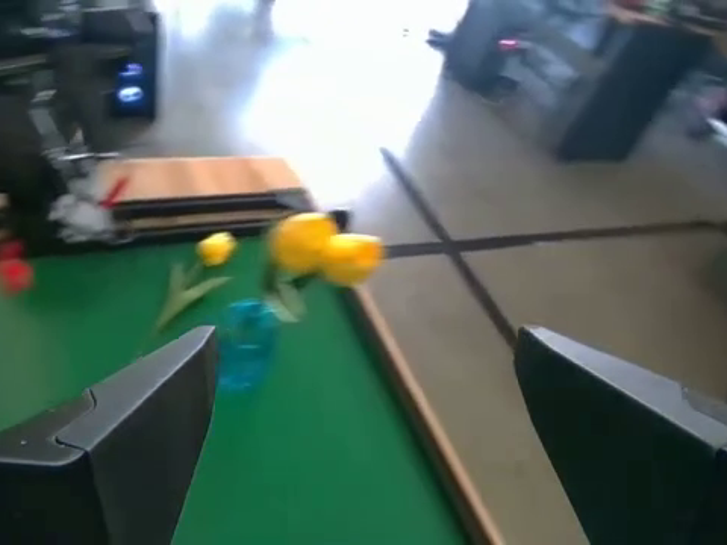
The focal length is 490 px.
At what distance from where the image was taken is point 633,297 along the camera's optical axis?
2.43 metres

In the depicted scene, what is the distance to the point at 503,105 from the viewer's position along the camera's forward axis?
3.40 meters

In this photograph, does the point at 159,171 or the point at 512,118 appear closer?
the point at 159,171

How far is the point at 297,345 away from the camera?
0.61m

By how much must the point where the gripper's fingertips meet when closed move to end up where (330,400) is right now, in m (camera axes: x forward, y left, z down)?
(0.465, 0.043, 0.132)

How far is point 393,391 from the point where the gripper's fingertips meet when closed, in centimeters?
52.0

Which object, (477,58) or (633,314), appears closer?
(633,314)

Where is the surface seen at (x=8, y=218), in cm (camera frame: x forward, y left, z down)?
(53.9, 41.2, -6.2)

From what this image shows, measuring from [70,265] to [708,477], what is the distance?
2.137 ft

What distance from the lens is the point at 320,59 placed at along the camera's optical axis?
3064 mm

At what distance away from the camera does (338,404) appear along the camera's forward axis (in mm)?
575

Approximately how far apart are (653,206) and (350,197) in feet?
6.65

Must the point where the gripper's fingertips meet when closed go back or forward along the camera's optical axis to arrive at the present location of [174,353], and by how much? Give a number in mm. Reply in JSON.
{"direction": "back", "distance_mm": 24}

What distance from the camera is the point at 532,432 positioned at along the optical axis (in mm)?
1726

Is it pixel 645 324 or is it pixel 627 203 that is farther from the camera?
pixel 627 203

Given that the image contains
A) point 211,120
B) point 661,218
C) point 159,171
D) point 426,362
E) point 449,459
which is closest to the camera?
point 449,459

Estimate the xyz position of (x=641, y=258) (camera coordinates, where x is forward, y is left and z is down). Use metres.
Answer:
(2.676, -1.467, -0.077)

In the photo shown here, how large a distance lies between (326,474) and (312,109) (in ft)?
7.90

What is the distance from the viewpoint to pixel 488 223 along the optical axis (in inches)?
96.40

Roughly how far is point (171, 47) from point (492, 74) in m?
2.08

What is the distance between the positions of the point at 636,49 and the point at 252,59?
6.945ft

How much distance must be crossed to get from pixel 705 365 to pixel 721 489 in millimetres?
2675

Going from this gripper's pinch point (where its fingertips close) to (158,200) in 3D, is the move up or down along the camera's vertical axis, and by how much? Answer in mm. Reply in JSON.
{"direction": "up", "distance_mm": 119}

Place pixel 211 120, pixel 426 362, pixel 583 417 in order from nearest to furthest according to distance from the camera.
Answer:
1. pixel 583 417
2. pixel 426 362
3. pixel 211 120

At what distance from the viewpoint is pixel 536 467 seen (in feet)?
5.40

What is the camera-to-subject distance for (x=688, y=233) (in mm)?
3019

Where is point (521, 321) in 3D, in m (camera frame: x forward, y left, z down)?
(2.067, -0.648, 0.202)
